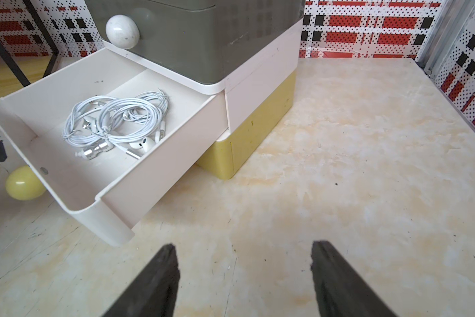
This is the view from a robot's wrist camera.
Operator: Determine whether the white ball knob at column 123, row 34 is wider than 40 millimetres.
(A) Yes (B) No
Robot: B
